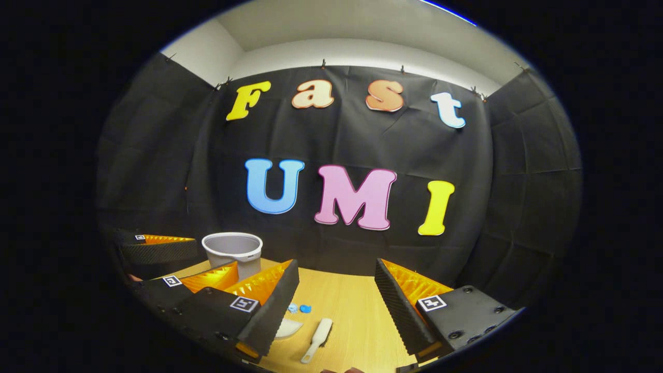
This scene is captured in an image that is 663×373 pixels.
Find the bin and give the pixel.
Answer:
[233, 248]

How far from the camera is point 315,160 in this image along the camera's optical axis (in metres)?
0.85

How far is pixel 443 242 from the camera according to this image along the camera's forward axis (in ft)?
2.46

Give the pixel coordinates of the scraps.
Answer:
(300, 309)

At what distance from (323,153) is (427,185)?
572 mm

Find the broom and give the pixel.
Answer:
(316,339)

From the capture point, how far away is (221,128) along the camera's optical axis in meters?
0.94

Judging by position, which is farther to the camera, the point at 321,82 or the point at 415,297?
the point at 321,82

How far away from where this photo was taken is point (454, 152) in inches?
28.39

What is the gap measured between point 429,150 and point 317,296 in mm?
979

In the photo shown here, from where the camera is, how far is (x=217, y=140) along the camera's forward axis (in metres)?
0.94

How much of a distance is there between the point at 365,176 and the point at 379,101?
0.50m

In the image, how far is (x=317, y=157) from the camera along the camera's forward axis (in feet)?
2.77

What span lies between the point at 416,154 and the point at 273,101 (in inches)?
36.63

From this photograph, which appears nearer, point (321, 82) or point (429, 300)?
point (429, 300)

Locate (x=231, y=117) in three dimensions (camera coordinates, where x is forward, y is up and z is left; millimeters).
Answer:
(917, 592, 724)

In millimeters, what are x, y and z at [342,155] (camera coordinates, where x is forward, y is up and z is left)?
(819, 201, -48)

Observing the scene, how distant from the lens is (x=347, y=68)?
799mm

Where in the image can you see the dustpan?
[287,328]

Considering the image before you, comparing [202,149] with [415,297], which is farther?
[202,149]

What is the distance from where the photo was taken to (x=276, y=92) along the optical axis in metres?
0.87
